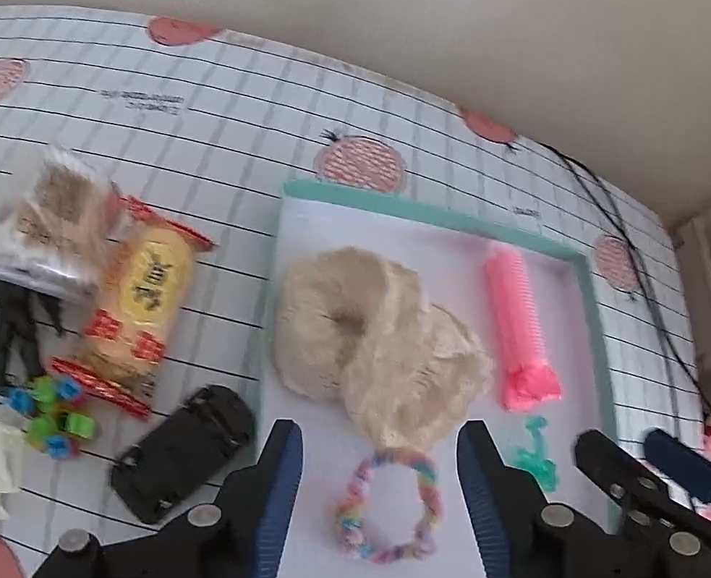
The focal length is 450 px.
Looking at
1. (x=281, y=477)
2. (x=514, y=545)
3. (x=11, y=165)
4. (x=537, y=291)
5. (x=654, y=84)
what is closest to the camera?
(x=514, y=545)

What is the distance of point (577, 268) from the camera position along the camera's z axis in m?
0.311

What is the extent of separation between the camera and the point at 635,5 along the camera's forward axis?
0.290 m

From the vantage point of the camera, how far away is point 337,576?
0.621 ft

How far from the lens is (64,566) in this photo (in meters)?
0.056

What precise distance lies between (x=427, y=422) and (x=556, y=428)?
0.109m

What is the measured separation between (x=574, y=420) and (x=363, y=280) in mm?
180

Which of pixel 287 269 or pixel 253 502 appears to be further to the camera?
pixel 287 269

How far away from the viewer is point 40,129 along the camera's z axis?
24.1cm

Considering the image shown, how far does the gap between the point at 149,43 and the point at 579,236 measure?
1.347 ft

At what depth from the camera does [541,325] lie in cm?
29.7

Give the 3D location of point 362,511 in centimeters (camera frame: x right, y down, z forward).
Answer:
(0.3, 10.7, 19.6)

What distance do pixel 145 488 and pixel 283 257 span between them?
14.5 centimetres

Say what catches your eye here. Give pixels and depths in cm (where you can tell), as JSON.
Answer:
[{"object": "black toy car", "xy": [186, 451], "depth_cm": 17.6}, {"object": "rainbow hair tie", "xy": [390, 508]}, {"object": "green clip", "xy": [534, 451], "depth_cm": 25.3}, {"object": "shallow teal-rimmed tray", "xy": [437, 216], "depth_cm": 27.9}, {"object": "cream lace scrunchie", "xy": [378, 328]}, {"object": "pink hair roller", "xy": [515, 320], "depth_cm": 26.6}]

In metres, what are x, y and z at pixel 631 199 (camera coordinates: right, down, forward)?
(0.313, -0.108, 0.429)

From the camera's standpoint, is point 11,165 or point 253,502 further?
point 11,165

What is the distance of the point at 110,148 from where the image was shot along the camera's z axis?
0.253 metres

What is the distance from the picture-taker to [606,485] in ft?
0.447
